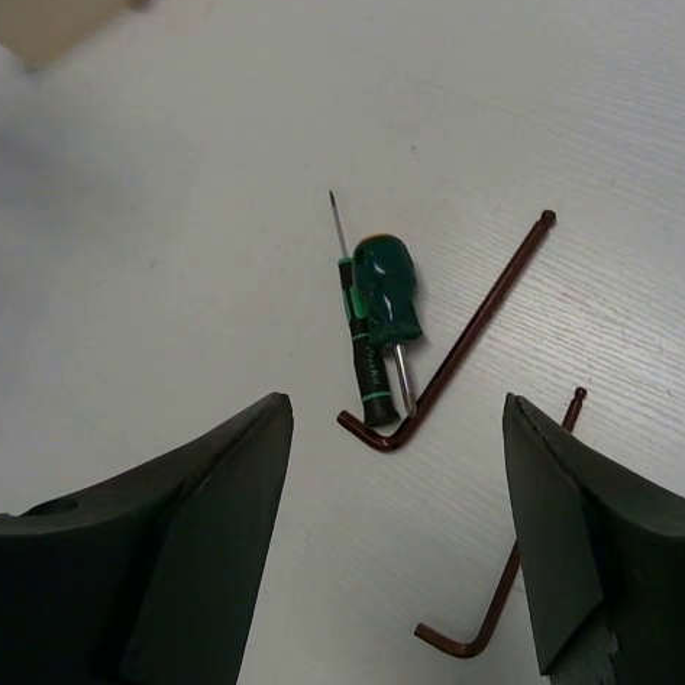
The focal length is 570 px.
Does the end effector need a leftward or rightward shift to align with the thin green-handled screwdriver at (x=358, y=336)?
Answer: left
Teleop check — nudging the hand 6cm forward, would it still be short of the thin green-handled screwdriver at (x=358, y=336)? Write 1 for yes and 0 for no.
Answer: 1
